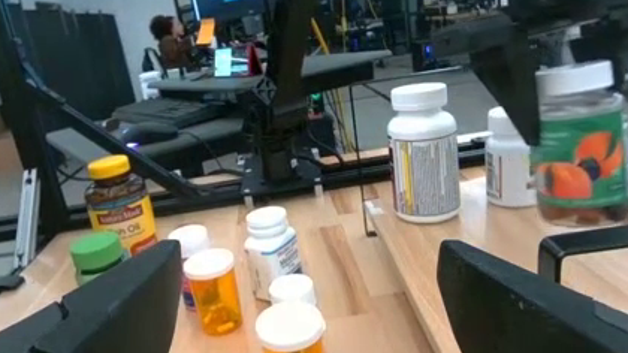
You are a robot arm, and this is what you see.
<question>What's the depth of the spot at pixel (332, 195) in this frame? (Unit: centimeters)</question>
<answer>73 cm.</answer>
<question>Find the distance between the spot at pixel (591, 2) and the camera. (Unit: centimeters)</question>
<answer>34 cm.</answer>
<question>Verify: the spot at pixel (124, 51) has smaller depth from the camera than the spot at pixel (383, 329).</question>
<answer>No.</answer>
<question>What is the distance between the camera and the spot at pixel (172, 275)? (Unit: centimeters)</question>
<answer>9 cm.</answer>
<question>At what distance from the camera does the spot at pixel (166, 302) appear? (Unit: centimeters)</question>
<answer>9 cm.</answer>
<question>What distance separates the spot at pixel (365, 250) from the camera? (Unit: centimeters)</question>
<answer>55 cm.</answer>
<question>Determine the distance from the spot at pixel (124, 51) to the spot at pixel (166, 302). (Unit: centimeters)</question>
<answer>511 cm.</answer>
